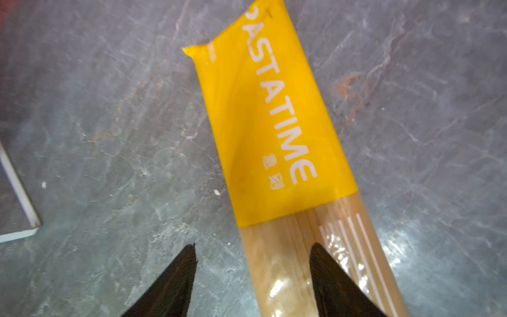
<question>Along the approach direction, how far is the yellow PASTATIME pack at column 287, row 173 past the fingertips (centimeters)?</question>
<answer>Approx. 3.3 cm</answer>
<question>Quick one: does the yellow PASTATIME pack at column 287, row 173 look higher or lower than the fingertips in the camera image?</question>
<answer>Higher</answer>
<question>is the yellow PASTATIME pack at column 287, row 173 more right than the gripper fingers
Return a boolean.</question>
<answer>True</answer>
